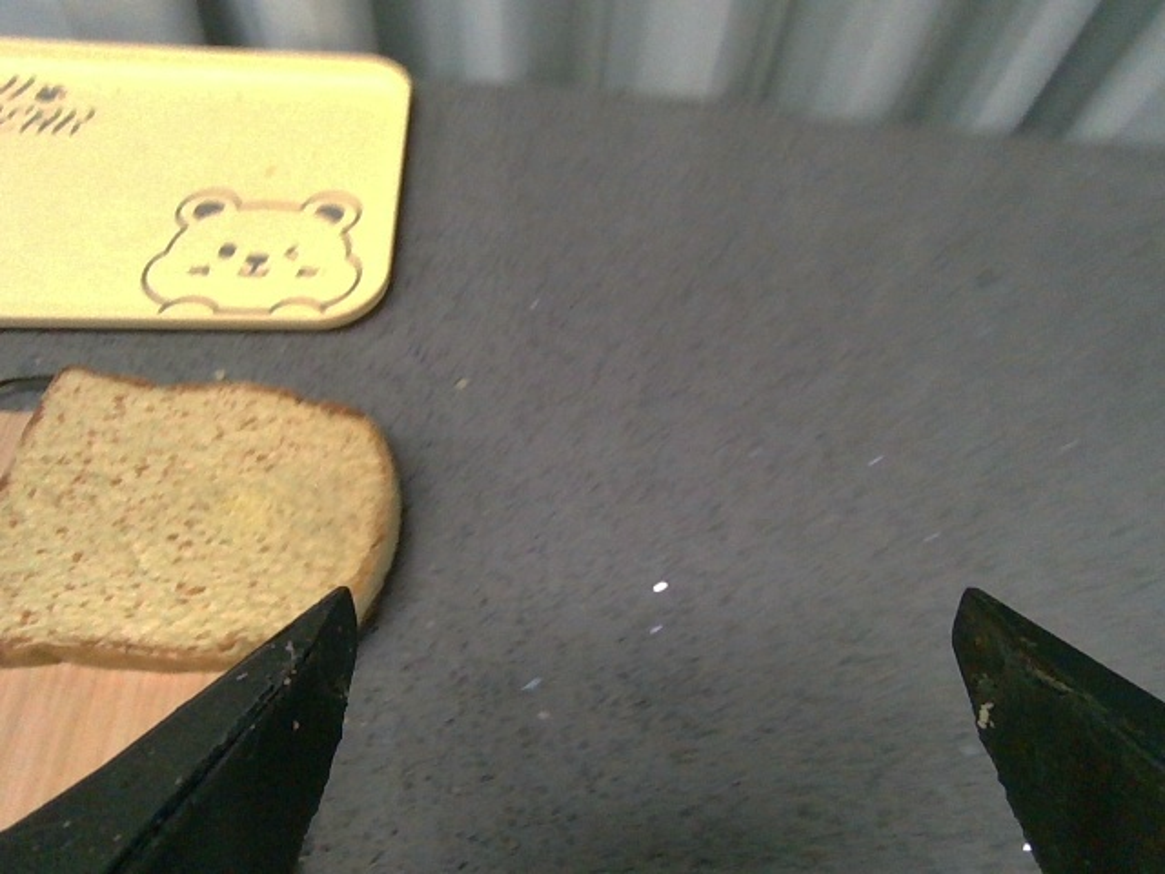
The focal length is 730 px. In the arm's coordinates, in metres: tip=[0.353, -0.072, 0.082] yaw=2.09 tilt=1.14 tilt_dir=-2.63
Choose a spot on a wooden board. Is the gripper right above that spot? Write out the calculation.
Wooden board: pixel (70, 718)
Spot straight below the gripper: (591, 813)
Gap right in the image: about -0.173 m
Gap up in the image: about 0.023 m
Image right, in the arm's axes = (cos(yaw), sin(yaw)) = (cos(2.09), sin(2.09)) = (-0.496, 0.868)
Image up, in the arm's axes = (-sin(yaw), cos(yaw)) = (-0.868, -0.496)
Move = gap right * image right + gap up * image up = -0.173 * (-0.496, 0.868) + 0.023 * (-0.868, -0.496) = (0.066, -0.162) m
Target = tip + move = (0.353, -0.072) + (0.066, -0.162) = (0.419, -0.234) m
Length of the move = sqrt(0.066^2 + (-0.162)^2) = 0.175 m
Lined up (within 0.02 m)? 0.175 >= 0.02, so no
